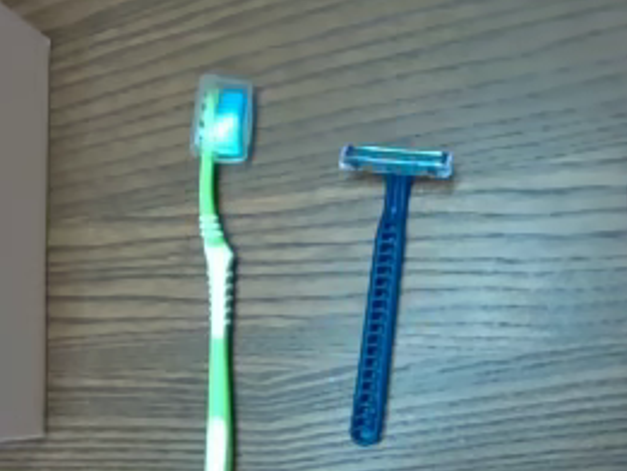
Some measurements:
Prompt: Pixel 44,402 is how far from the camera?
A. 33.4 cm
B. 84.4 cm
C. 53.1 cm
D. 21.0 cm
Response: A

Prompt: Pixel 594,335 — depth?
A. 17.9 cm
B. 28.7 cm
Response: B

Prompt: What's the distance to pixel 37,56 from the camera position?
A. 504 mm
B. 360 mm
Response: B

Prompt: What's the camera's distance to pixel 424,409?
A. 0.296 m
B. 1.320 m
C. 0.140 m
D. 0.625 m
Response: A

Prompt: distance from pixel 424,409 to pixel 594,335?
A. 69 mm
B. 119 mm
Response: A

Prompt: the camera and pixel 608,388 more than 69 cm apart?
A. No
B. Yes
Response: A

